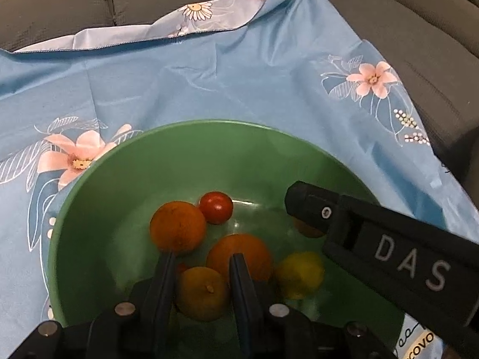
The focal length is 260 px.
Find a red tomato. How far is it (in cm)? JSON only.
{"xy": [216, 207], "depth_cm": 20.9}
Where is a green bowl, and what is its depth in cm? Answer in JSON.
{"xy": [103, 207], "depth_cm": 16.1}
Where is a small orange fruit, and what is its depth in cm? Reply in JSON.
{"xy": [202, 293], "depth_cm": 11.1}
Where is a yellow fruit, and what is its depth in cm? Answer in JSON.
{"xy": [299, 274], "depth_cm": 16.0}
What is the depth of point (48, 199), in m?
0.183
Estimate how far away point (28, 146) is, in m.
0.220
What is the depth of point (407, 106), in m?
0.355
